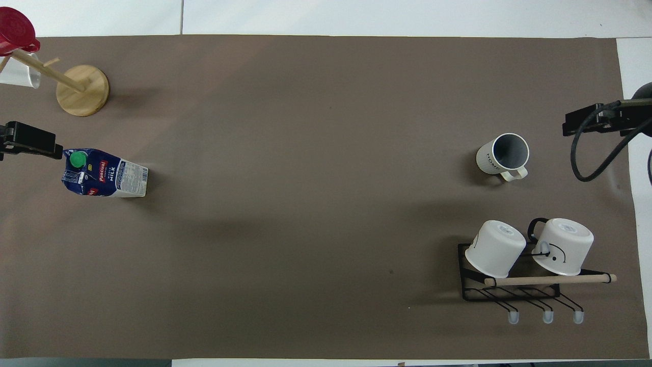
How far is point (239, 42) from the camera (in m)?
0.892
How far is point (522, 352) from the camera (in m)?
0.813
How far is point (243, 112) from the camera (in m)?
0.879
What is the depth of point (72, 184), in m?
0.670
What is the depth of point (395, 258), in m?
0.839
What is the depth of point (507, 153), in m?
0.842
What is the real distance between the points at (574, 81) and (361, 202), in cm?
62.3
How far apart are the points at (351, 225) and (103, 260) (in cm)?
60.2
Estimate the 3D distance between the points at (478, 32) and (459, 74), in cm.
12.8
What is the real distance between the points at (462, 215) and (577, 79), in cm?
46.0
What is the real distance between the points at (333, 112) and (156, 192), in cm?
47.7
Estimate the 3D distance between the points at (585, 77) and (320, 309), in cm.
87.6
